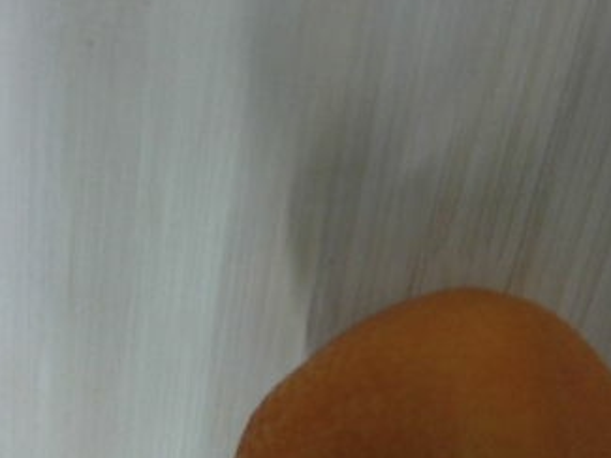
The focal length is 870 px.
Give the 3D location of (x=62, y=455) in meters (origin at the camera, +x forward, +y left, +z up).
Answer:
(0.212, 0.056, -0.053)

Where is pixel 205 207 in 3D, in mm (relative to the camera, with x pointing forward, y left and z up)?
(176, 20, 4)

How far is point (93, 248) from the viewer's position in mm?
185

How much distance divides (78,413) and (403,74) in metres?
0.110

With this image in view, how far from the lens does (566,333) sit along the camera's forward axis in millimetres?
160

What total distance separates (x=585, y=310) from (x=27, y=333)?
0.120 meters

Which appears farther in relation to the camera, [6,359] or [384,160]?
[6,359]

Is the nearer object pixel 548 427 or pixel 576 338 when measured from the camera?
pixel 548 427

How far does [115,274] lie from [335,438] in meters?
0.071

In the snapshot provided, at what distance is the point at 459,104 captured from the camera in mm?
158

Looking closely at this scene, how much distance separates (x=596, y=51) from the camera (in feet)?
0.488

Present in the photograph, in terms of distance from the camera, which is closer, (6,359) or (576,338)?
(576,338)

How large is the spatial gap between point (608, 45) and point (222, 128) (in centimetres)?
7.3

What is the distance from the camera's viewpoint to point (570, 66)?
0.495 ft

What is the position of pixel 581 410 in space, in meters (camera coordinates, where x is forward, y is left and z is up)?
(0.135, -0.043, -0.029)

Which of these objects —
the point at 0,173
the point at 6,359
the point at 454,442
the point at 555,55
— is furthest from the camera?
the point at 6,359

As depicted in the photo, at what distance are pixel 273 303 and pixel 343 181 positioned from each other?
32 millimetres

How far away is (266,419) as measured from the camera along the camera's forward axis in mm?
153

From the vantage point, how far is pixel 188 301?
0.187 meters

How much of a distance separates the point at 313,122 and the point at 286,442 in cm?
5.8

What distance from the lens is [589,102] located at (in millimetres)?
153

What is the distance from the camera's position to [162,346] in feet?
0.632

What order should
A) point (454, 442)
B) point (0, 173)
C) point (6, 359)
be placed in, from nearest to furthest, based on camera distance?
point (454, 442)
point (0, 173)
point (6, 359)
